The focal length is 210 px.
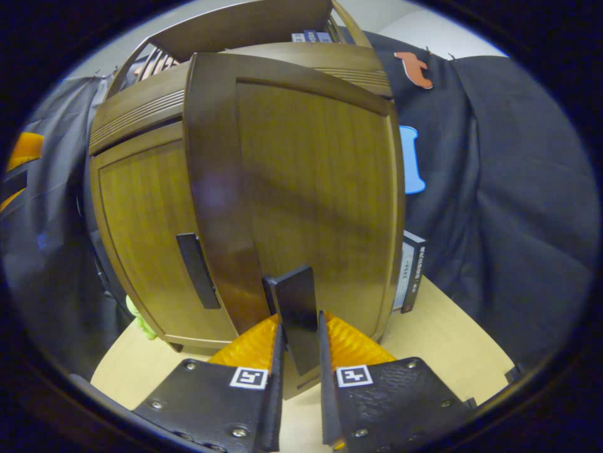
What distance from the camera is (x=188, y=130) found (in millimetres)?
77

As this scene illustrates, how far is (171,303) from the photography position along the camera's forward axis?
199 millimetres

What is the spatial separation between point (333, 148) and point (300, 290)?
113mm

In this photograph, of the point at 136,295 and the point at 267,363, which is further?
the point at 136,295

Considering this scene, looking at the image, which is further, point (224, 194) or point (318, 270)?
point (318, 270)

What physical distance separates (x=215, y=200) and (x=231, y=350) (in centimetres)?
8.9

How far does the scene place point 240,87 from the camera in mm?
89

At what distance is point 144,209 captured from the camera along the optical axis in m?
0.16

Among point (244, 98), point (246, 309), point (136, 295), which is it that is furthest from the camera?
point (136, 295)

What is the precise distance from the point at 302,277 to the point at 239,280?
0.04m

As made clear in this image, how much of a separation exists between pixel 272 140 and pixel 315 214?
2.45 inches

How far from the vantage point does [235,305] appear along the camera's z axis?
0.359ft

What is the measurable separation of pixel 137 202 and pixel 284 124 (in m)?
0.17

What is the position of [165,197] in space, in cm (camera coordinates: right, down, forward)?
(-13.0, -3.2, 16.0)

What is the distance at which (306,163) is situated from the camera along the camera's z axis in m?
0.13

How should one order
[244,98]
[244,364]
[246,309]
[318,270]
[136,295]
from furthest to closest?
[136,295] → [318,270] → [246,309] → [244,98] → [244,364]

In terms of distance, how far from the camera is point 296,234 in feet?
0.44

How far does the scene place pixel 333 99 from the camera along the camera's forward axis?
0.407ft

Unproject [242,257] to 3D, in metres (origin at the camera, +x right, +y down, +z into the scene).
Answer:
(-0.033, 0.020, 0.109)

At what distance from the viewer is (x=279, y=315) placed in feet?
0.37

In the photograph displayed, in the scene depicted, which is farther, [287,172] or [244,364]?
[287,172]

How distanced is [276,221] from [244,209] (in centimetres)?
2.3

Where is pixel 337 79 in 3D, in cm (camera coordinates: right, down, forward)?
(2.8, -13.1, 11.7)
